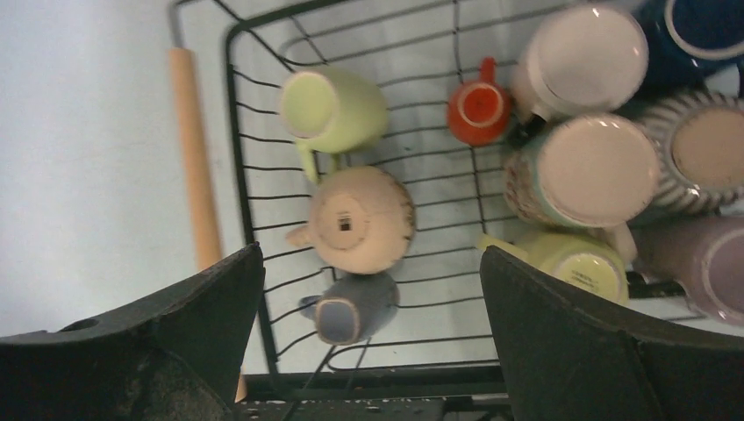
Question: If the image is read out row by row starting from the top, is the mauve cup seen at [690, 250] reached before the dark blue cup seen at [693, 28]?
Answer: No.

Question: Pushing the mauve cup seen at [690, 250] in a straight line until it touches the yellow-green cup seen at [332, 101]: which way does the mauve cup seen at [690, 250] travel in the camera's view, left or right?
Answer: Left.

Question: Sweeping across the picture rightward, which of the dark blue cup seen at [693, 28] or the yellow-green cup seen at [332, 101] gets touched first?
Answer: The yellow-green cup.

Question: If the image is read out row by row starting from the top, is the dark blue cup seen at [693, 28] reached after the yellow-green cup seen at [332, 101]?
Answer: No.

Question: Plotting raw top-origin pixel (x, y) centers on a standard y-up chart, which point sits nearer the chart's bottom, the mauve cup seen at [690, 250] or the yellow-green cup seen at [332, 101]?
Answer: The yellow-green cup.

